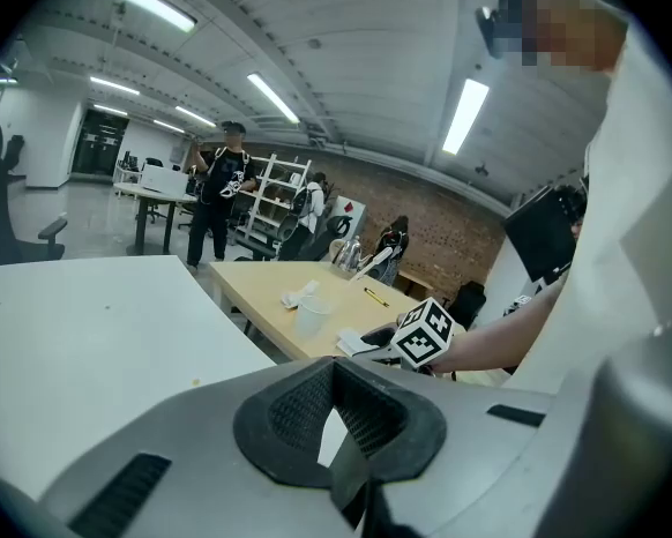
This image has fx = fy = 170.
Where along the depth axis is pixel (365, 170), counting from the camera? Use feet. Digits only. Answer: 11
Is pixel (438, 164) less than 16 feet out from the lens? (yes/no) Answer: yes
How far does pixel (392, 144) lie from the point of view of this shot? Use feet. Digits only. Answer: 9
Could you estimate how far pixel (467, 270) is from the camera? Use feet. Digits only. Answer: 10
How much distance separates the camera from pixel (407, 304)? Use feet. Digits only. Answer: 3
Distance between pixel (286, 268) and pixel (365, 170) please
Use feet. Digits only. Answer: 12
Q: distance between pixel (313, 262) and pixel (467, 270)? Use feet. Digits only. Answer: 11
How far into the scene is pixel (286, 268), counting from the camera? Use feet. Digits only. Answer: 2
